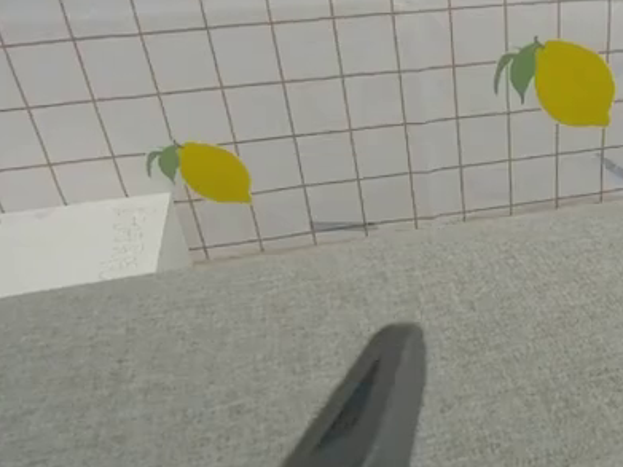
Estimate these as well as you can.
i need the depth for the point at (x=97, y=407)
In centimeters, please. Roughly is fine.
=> 18 centimeters
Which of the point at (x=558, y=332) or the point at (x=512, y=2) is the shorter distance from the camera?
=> the point at (x=558, y=332)
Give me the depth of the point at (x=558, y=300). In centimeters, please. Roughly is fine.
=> 19 centimeters
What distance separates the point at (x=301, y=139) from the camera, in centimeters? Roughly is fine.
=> 73 centimeters
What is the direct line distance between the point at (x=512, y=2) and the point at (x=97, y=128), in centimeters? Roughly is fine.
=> 36 centimeters
